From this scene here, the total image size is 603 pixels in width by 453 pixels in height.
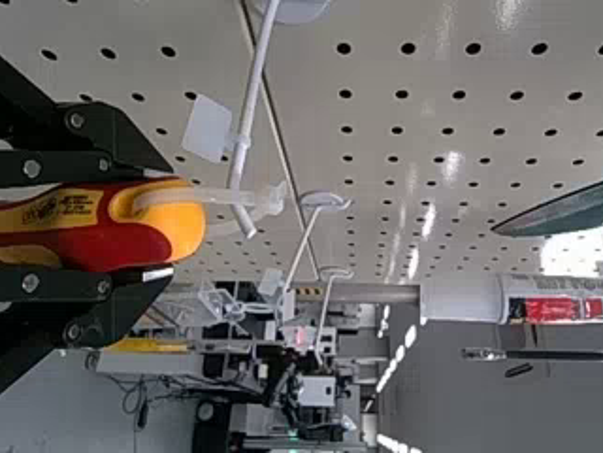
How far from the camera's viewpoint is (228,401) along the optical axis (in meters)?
3.186

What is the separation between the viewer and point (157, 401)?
279.2cm

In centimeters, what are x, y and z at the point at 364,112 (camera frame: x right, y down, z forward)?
(3.5, -6.3, 22.3)

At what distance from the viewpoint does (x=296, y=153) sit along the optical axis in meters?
0.265

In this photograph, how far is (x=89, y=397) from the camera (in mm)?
2201

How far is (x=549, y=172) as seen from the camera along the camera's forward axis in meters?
0.260

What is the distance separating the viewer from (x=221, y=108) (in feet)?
0.451

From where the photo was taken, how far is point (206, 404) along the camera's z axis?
3229 mm

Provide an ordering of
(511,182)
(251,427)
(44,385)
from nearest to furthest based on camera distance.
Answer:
(511,182) → (44,385) → (251,427)

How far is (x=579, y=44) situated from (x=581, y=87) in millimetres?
30

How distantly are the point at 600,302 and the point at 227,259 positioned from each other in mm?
343

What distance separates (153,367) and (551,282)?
7.422 ft

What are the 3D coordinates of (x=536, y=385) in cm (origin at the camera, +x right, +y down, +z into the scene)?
(156.1, 106.4, 257.3)

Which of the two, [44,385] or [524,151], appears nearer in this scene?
[524,151]

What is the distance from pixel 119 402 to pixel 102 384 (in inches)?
8.54

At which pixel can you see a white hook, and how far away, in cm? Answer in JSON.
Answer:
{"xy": [257, 85], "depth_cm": 14.3}

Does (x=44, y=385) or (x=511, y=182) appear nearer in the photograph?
(x=511, y=182)

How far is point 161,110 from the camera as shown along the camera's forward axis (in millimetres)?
236
